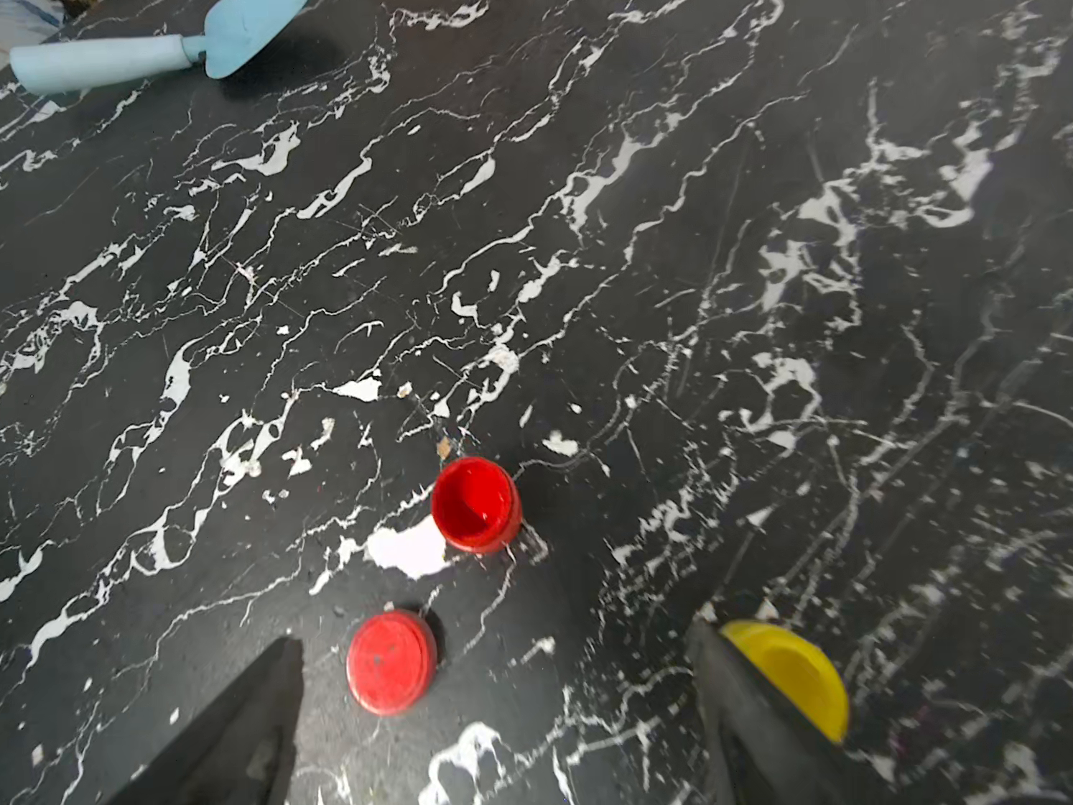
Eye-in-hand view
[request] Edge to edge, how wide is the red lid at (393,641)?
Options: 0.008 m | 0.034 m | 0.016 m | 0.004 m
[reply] 0.034 m
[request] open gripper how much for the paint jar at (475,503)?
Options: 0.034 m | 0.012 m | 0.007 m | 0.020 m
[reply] 0.034 m
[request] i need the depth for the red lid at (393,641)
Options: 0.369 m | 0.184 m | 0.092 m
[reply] 0.184 m
